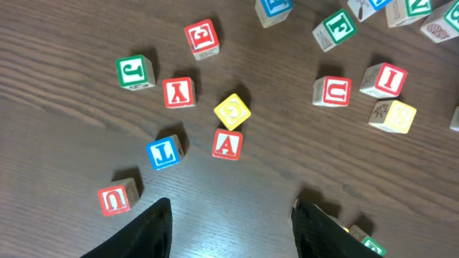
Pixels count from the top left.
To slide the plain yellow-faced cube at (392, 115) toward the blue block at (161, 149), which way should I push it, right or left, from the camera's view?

left

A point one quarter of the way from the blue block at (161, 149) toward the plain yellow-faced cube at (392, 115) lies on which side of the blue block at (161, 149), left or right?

right

